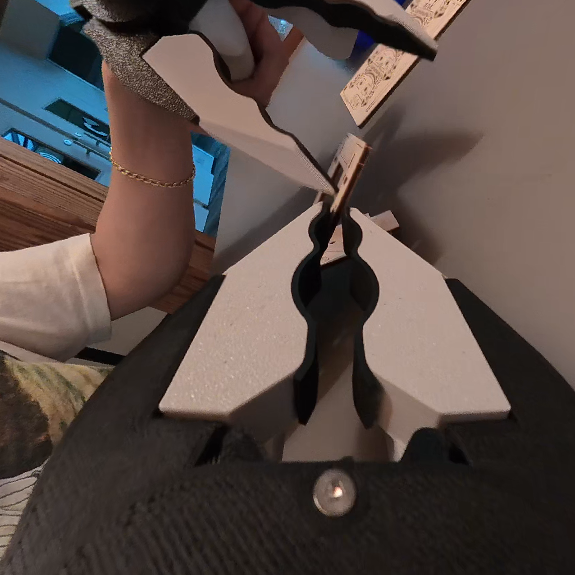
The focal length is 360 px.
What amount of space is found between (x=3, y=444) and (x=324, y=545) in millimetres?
352

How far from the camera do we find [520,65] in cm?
15.2

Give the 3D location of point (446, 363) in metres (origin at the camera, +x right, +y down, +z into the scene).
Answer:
(0.032, 0.015, 0.071)

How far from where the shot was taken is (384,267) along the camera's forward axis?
9.5 centimetres

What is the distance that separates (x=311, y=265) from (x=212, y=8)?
0.15 metres

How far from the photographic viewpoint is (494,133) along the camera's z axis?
152 mm

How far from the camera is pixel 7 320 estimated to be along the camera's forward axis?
0.37 meters

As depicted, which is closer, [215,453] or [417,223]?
[215,453]

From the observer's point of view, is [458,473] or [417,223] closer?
[458,473]

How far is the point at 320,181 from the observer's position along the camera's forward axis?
149mm

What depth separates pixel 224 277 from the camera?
97 mm

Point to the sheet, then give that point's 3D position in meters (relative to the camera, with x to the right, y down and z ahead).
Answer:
(354, 163), at (0.027, -0.049, 0.135)

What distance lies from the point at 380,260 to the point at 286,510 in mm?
64

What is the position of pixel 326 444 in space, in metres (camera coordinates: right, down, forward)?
(0.020, 0.070, 0.176)

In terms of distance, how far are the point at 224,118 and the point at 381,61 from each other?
0.21 m

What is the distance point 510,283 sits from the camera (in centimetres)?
12.3

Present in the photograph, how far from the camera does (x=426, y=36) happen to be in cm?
13.4
